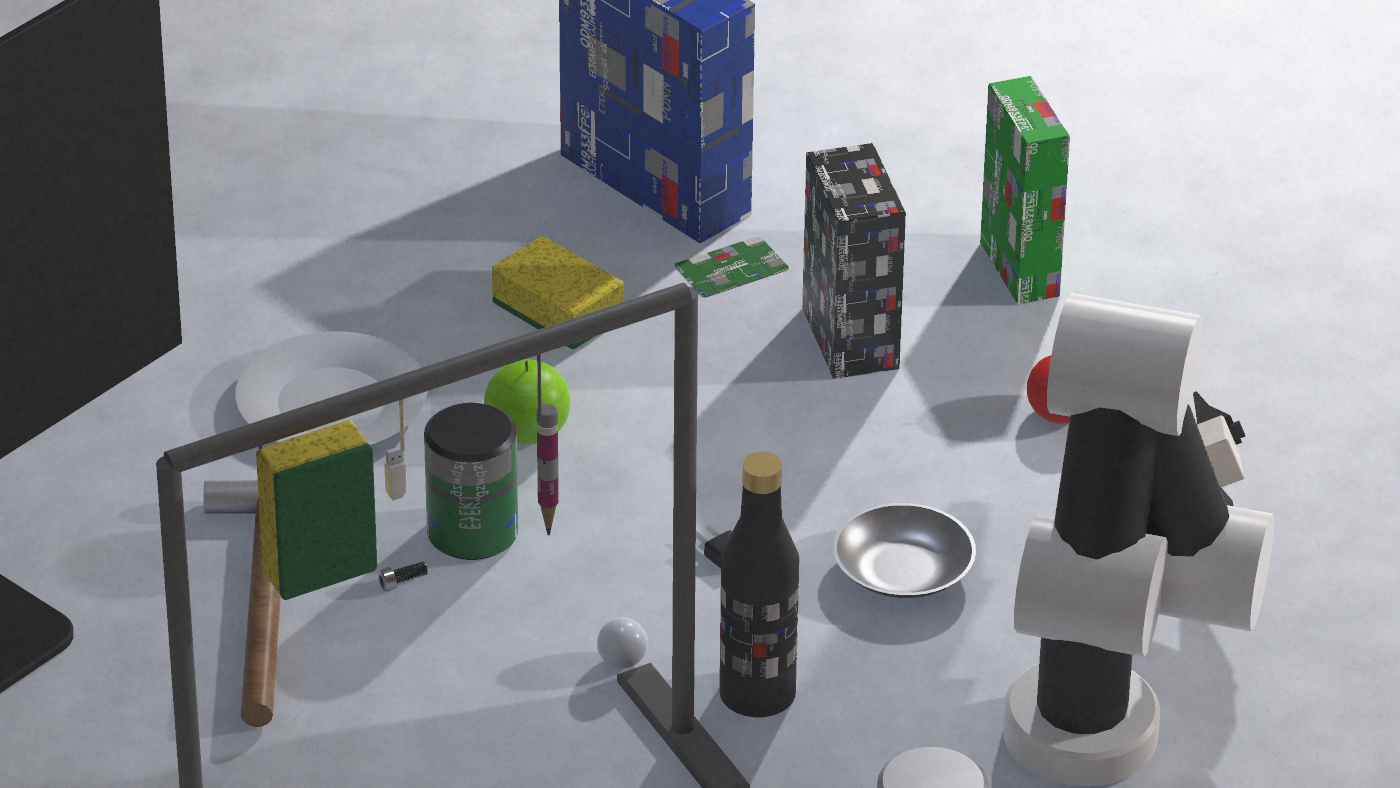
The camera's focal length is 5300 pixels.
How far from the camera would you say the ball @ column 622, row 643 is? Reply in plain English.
Depth: 4.15 meters.

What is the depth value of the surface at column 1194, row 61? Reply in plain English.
4.83 meters or so.

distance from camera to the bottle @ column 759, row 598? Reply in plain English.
It's roughly 4.06 meters from the lens.

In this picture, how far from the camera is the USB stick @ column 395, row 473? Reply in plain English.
That's 3.80 meters.

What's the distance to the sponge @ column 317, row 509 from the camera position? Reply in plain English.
That's 3.73 meters.

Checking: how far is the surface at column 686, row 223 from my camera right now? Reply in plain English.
It's 4.61 meters away.

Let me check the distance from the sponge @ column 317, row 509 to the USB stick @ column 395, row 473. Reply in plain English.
approx 0.09 meters

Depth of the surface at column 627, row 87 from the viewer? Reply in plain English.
Somewhere near 4.59 meters.

